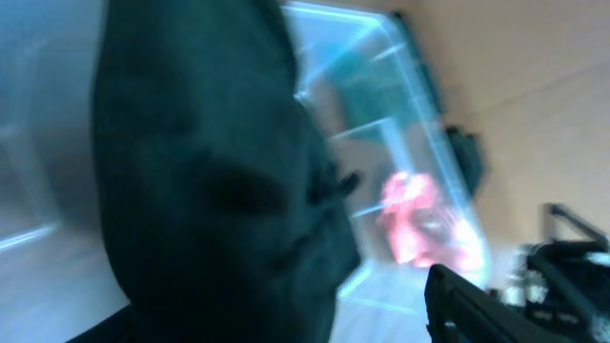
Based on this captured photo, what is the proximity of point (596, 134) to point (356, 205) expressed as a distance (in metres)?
0.70

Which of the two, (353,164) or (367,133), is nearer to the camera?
(353,164)

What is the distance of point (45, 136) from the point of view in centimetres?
20.3

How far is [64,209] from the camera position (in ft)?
0.66

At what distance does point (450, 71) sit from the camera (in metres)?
0.84

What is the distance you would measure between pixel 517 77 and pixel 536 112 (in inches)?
4.02

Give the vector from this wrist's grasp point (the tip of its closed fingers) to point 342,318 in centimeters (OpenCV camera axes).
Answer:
(4.1, 13.0, 24.9)

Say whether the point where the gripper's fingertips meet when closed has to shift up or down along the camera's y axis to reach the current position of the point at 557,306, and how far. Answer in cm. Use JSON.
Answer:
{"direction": "down", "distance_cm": 9.9}

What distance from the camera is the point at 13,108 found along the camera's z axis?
19.6 cm

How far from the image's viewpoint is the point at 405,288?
43.7cm

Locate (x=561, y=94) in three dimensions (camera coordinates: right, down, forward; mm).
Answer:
(611, -186, 734)

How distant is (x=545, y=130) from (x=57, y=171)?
0.97 meters

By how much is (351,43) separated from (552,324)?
0.35 meters

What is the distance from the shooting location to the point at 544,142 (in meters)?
0.79

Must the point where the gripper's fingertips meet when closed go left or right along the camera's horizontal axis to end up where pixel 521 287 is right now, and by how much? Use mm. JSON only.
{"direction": "right", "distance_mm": 230}

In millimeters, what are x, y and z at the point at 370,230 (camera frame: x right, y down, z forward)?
(86, 78, 420)

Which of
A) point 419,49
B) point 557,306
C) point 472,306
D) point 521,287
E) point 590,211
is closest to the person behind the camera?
point 472,306

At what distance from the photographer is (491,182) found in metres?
0.82

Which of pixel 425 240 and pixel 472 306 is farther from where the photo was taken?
pixel 425 240

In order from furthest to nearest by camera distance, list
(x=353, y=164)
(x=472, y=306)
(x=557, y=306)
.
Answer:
1. (x=353, y=164)
2. (x=557, y=306)
3. (x=472, y=306)

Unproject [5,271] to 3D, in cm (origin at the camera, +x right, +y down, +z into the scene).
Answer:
(-17.5, 5.7, 17.8)

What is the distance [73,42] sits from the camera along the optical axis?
233mm

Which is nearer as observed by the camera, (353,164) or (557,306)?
(557,306)

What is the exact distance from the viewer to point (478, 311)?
0.07m

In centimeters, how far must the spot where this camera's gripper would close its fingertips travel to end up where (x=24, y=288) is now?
19.1

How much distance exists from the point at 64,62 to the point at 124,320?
0.790 ft

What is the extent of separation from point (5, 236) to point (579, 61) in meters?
0.99
